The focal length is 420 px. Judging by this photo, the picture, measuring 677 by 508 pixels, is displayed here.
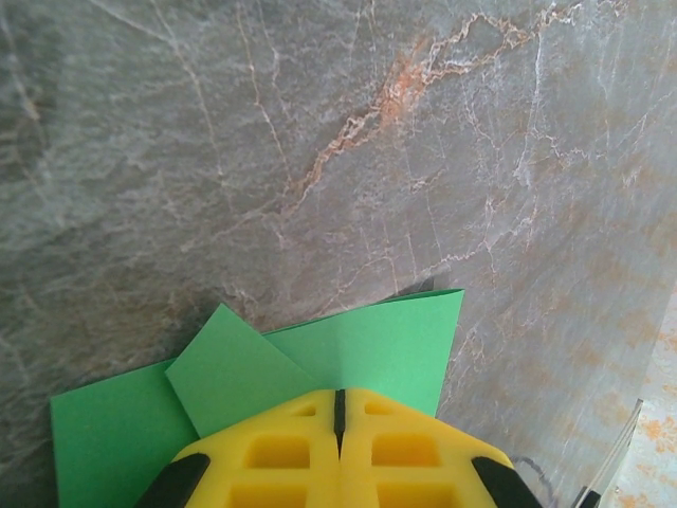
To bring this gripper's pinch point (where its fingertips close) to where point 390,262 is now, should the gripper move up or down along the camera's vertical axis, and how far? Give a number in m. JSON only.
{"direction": "up", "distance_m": 0.033}

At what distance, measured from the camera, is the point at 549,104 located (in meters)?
0.132

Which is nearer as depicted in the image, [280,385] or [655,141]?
[280,385]

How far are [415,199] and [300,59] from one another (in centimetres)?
4.3

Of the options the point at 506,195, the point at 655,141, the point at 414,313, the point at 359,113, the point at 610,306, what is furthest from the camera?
the point at 610,306

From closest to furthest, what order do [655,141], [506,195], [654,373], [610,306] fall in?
[506,195]
[655,141]
[610,306]
[654,373]

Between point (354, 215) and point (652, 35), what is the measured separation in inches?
7.60

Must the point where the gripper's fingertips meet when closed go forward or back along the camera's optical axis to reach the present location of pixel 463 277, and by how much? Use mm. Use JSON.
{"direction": "forward", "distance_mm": 29}

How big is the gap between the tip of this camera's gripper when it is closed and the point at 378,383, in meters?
0.014

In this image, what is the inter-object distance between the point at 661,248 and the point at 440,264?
0.357 meters

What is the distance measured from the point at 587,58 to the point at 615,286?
0.182 m

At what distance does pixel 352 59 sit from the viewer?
2.86 inches

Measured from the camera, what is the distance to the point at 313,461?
62 mm

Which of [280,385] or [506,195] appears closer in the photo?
[280,385]

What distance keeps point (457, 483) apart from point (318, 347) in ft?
0.120

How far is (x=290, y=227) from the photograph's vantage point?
7.3 centimetres

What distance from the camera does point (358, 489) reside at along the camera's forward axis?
0.181ft

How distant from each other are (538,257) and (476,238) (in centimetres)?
5.5

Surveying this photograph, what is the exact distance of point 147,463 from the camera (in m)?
0.064

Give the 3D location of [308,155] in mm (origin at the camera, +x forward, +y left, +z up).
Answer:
(72, 4, 17)

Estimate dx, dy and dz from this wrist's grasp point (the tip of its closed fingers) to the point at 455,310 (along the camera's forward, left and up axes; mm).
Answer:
(26, -34, 19)

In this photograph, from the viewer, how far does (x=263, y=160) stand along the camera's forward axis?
0.216 feet

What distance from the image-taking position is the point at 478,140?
10.8 centimetres

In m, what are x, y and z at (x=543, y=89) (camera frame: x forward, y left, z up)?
(0.126, -0.064, 0.050)

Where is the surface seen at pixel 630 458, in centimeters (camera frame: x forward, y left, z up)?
(62.7, -45.2, -31.0)

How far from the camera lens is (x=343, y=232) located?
3.24 inches
